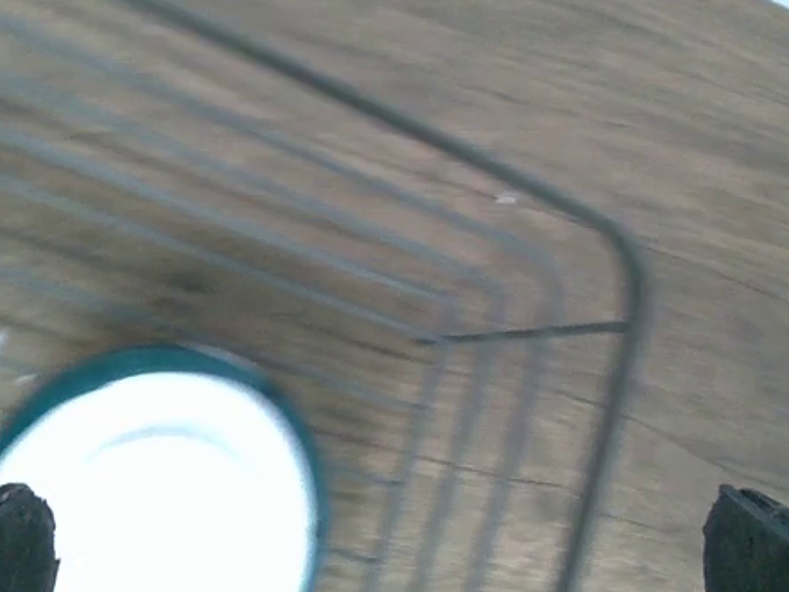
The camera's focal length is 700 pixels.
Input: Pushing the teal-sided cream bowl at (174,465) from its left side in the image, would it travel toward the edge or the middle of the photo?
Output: The middle.
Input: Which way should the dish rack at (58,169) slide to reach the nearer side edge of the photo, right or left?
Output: Left.
